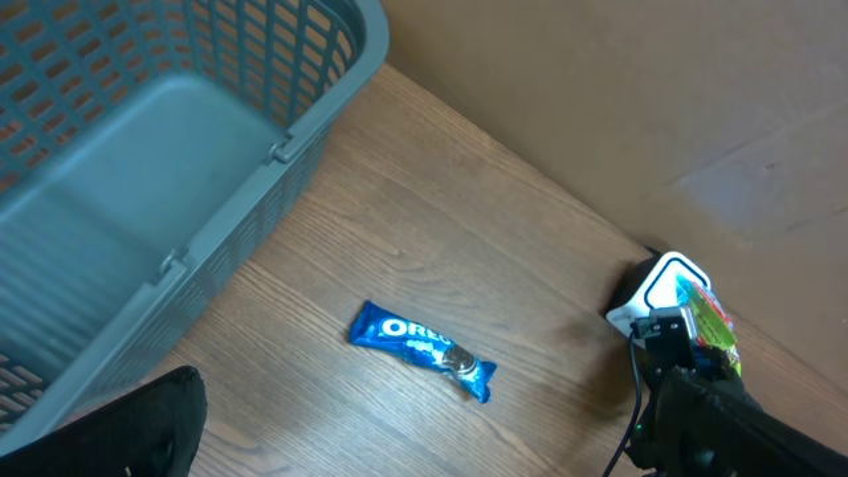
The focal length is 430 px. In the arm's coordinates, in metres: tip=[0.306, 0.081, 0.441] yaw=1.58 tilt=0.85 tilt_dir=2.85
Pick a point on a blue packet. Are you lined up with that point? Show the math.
Blue packet: at (384, 331)
Going straight down, the gripper lands at: (300, 393)
Offset right in the image ≈ 0.088 m
Offset up in the image ≈ 0.070 m
Image right, in the arm's axes = (cos(yaw), sin(yaw)) = (cos(1.58), sin(1.58)) = (-0.009, 1.000)
Image up, in the arm's axes = (-sin(yaw), cos(yaw)) = (-1.000, -0.009)
Move = offset right * image right + offset up * image up = 0.088 * (-0.009, 1.000) + 0.070 * (-1.000, -0.009) = (-0.071, 0.087) m
Goal = tip + move = (0.306, 0.081) + (-0.071, 0.087) = (0.235, 0.168) m
Length of the move = sqrt((-0.071)^2 + 0.087^2) = 0.112 m
Lined up (within 0.02 m)? 0.112 >= 0.02, so no
